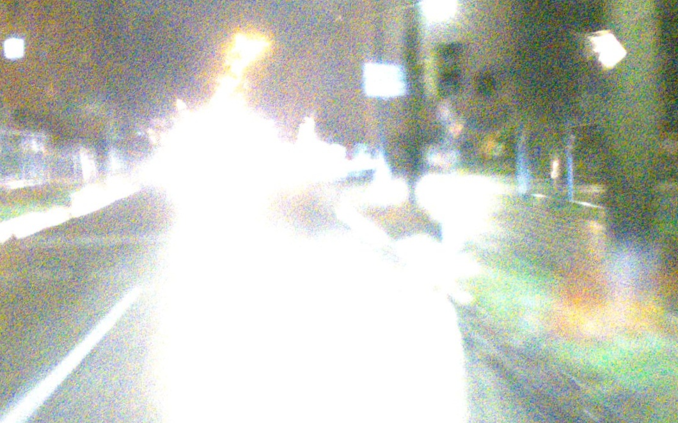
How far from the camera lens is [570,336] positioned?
770 cm

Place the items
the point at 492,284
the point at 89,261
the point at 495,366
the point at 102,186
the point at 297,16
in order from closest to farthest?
the point at 495,366
the point at 492,284
the point at 89,261
the point at 297,16
the point at 102,186

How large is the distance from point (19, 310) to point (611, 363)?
18.8 ft

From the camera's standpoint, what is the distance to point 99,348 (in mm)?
7715

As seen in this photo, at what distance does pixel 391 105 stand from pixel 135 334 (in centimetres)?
1747

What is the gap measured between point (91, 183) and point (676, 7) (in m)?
30.3

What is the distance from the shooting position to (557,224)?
8.19 m

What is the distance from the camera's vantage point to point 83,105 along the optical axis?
36.7 m

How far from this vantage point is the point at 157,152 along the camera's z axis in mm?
69909

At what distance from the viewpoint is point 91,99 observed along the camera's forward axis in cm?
3674

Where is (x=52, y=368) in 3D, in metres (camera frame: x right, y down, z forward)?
(-1.96, 1.03, 7.06)

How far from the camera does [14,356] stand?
25.1 ft

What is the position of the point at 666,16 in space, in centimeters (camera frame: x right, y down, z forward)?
(253, -144, 804)

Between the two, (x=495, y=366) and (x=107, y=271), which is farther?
(x=107, y=271)

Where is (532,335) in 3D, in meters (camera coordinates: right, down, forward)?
(1.50, 0.92, 8.19)

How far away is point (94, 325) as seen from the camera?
8.77 metres

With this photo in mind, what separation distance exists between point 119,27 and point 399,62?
5141 centimetres

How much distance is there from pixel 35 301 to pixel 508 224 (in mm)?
9401

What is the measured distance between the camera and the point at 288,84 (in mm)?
25036

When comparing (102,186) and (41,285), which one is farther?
(102,186)

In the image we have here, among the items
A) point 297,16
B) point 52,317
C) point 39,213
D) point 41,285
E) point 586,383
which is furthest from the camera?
point 297,16

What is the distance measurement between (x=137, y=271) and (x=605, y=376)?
23.4ft

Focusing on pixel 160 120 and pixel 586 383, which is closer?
pixel 586 383
